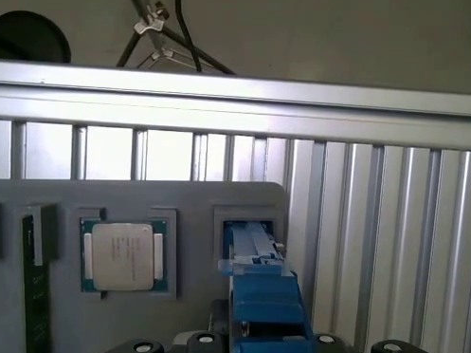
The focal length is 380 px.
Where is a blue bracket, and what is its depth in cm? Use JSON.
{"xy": [271, 332], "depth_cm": 10.8}
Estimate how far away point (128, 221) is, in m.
0.235
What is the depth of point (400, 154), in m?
0.252
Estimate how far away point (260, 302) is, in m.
0.114
